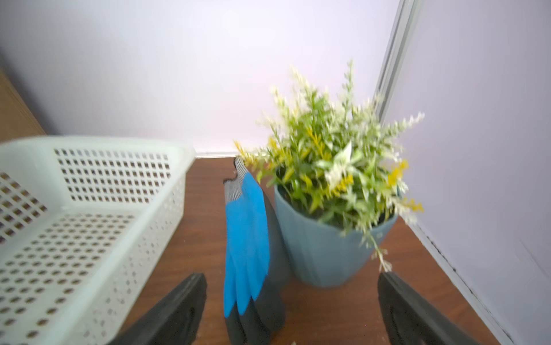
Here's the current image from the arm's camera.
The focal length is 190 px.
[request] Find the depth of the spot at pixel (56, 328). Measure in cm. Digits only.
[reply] 11.0
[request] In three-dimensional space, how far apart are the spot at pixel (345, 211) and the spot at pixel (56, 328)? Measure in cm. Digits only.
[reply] 19.2
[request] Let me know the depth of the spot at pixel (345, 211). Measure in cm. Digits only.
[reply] 15.3
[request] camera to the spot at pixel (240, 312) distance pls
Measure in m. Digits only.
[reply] 0.189
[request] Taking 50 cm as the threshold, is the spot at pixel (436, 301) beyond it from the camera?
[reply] No
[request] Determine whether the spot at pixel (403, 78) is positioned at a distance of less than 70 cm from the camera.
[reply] Yes
